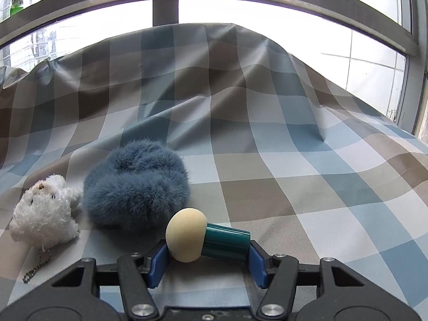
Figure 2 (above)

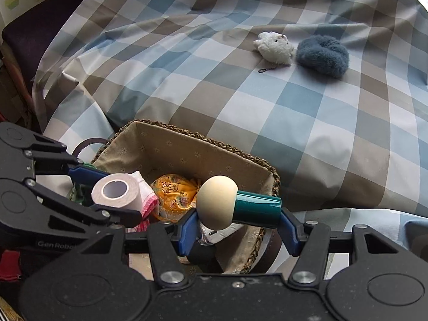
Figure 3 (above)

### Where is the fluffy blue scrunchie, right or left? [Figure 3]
right

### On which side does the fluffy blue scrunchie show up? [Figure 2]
left

